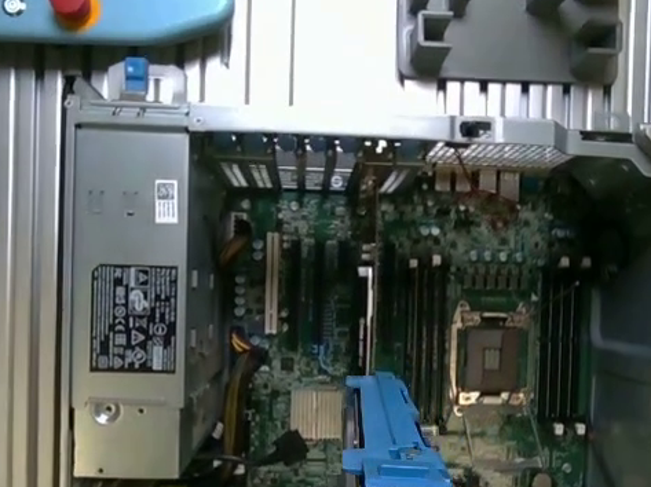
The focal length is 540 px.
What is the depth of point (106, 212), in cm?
31.9
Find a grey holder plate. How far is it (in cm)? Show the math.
Pixel: (467, 26)
Edges: (398, 26), (621, 26)
Span in the image = 621 - 398 = 223 px
Actual span ≈ 19.3 cm
Depth = focal length × actual span / span in the image = 540 × 19.3 / 223 = 46.7 cm
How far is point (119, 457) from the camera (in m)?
0.324
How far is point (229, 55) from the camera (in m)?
0.482
